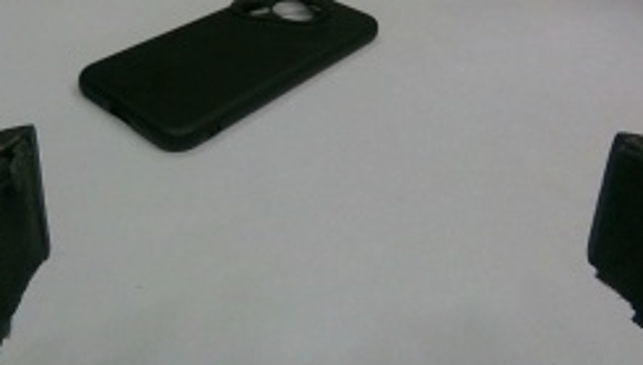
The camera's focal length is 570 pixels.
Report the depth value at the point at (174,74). ~0.268 metres
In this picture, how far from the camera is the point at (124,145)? ~0.240 metres
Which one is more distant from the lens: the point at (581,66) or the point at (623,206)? the point at (581,66)
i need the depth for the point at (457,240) ~0.224 metres
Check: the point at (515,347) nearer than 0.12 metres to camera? no
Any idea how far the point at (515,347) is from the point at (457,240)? ~0.045 metres
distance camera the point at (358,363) ~0.180 metres
